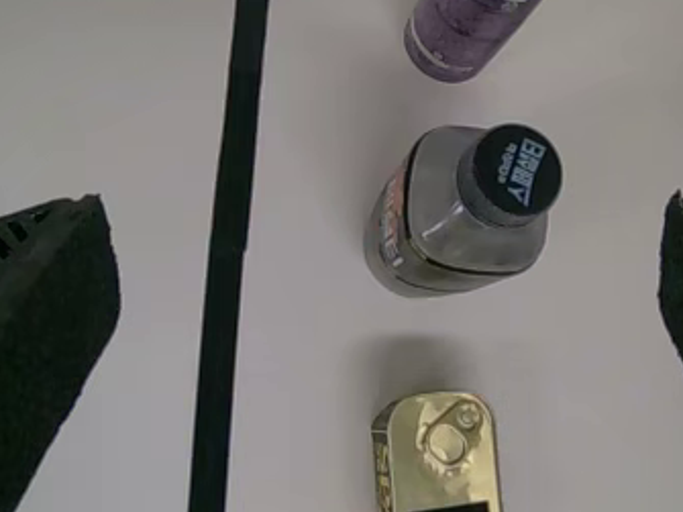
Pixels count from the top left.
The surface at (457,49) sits 44.4 centimeters from the camera.
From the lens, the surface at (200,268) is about 44.7 centimeters away.
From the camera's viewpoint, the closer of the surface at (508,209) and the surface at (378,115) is the surface at (508,209).
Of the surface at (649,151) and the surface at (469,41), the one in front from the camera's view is the surface at (469,41).
